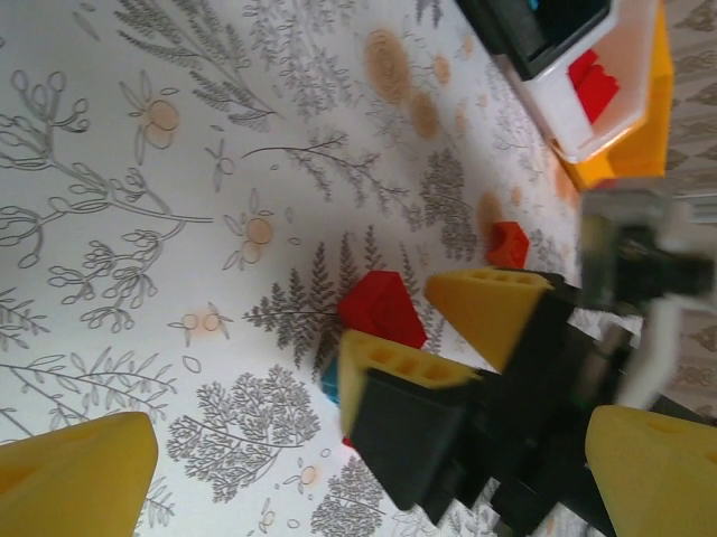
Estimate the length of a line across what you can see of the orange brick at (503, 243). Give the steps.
Physical size ≈ 3.5 cm
Edges: (488, 240), (529, 249)
Size in pixels = √((529 - 488)² + (249 - 240)²) = 42 px
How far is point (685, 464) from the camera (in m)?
0.07
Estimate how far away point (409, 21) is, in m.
0.26
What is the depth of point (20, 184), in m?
0.13
